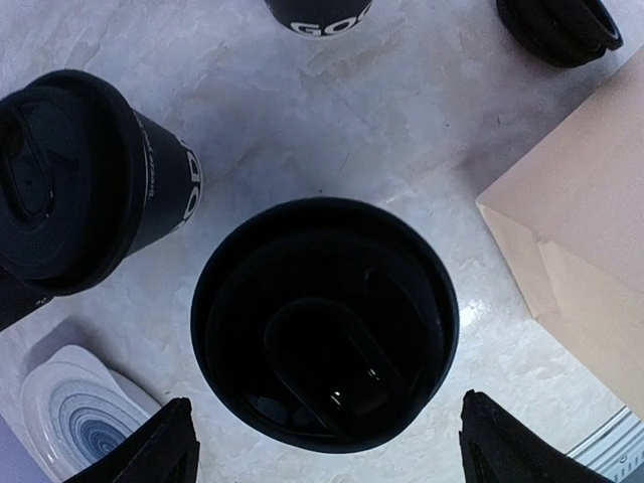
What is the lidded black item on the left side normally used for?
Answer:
Holding a hot drink to go
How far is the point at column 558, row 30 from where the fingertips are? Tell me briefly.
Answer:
Something like 235 mm.
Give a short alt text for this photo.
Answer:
Black takeaway cups viewed from above
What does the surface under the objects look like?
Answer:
Pale, mottled, stone-like surface
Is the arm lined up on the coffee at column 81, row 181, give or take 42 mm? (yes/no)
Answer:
No
